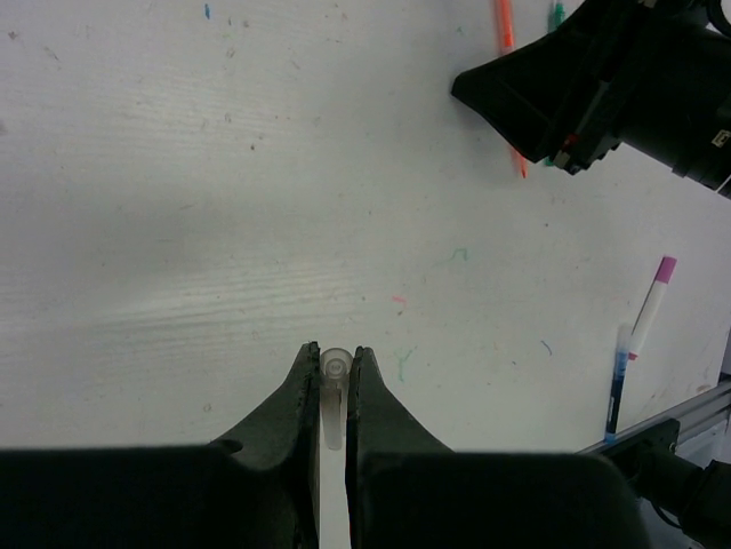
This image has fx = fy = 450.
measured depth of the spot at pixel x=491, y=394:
15.0 in.
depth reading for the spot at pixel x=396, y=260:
11.7 in.
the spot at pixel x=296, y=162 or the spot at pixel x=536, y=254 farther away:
The spot at pixel x=536, y=254.
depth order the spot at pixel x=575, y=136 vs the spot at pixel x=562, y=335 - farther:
The spot at pixel x=562, y=335.
